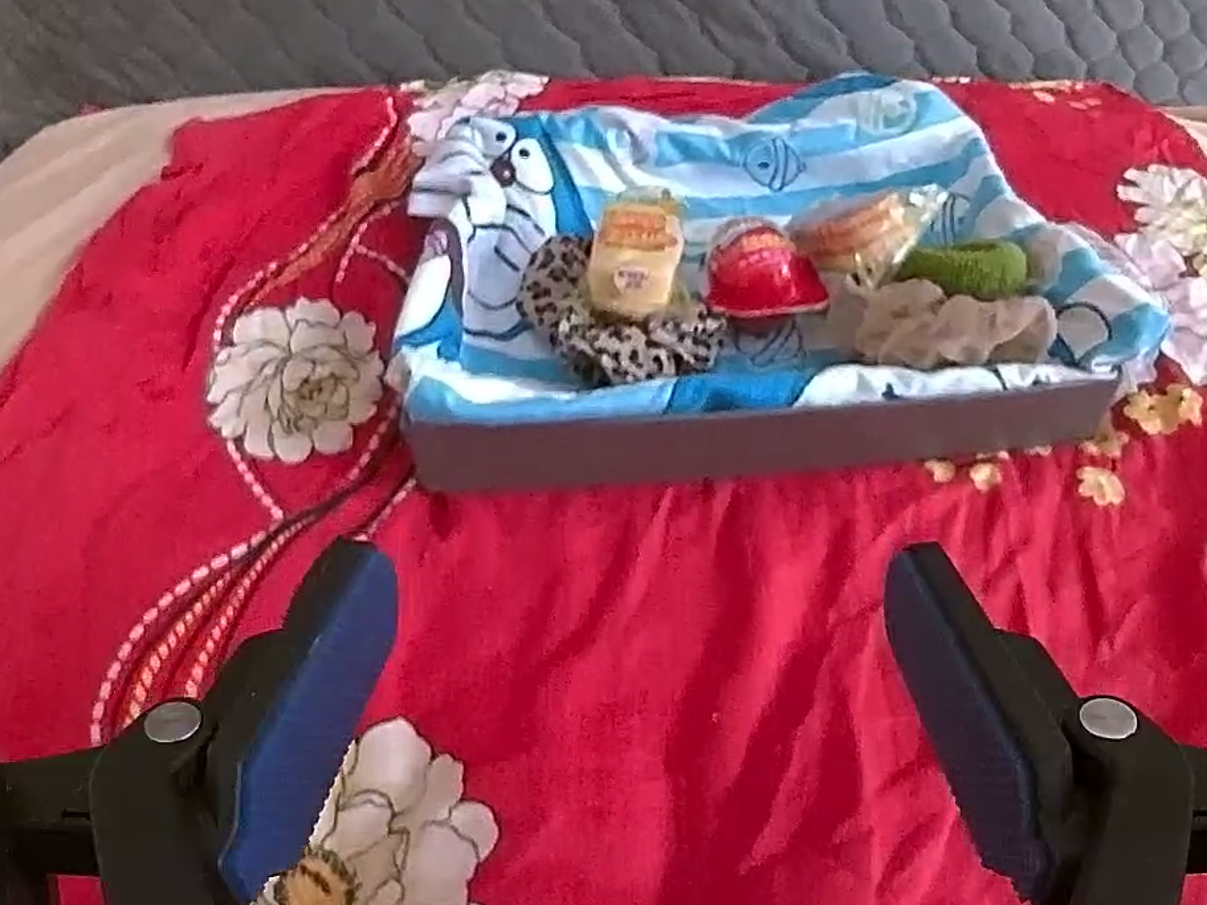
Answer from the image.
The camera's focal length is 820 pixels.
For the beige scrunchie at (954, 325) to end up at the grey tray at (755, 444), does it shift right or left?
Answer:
left
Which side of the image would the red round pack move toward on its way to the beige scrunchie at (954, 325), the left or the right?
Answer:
right
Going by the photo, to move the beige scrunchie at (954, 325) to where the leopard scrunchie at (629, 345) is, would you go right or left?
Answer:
left
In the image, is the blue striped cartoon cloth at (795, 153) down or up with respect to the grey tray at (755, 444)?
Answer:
up
